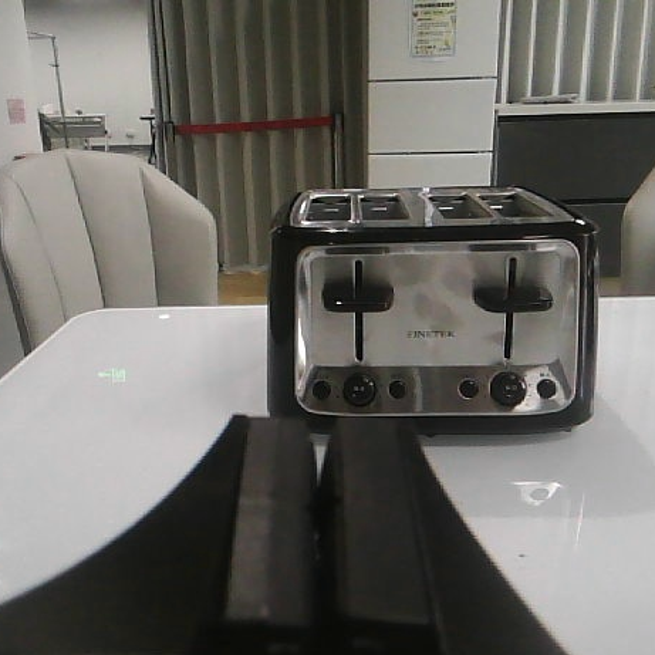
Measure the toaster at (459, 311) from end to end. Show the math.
True size: about 25.0 cm
Edges: (269, 311), (596, 311)
Size in pixels = 596 - 269 = 327 px
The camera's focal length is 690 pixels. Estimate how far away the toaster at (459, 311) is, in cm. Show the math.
Depth = focal length * true size / size in pixels = 690 * 25.0 / 327 = 52.8 cm
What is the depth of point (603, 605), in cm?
38.2
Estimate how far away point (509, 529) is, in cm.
45.0
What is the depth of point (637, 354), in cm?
74.2
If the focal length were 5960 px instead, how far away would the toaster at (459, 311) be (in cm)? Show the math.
Depth = focal length * true size / size in pixels = 5960 * 25.0 / 327 = 455.7 cm
